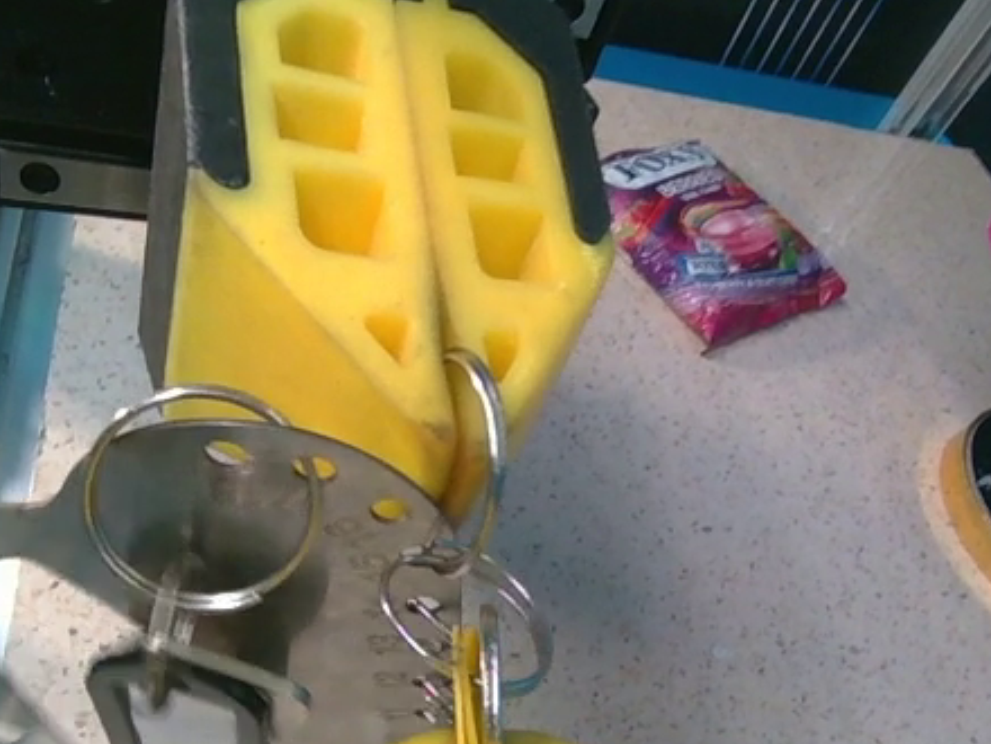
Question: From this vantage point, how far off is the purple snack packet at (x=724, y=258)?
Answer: 512 millimetres

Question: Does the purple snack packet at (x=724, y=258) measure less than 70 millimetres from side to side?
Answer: no

